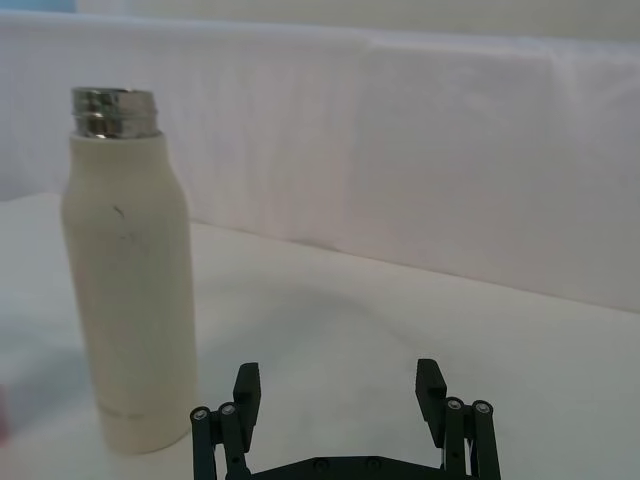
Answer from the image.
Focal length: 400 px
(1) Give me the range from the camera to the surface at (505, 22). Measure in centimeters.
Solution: Approx. 46.9 cm.
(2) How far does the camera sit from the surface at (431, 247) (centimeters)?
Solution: Approx. 54.4 cm.
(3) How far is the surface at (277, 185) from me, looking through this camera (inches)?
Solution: Approx. 22.9 in.
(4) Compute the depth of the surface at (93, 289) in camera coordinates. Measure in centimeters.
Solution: Approx. 21.1 cm.
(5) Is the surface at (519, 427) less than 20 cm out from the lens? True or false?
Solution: False.
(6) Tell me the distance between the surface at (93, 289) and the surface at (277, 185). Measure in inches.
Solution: Approx. 15.4 in.
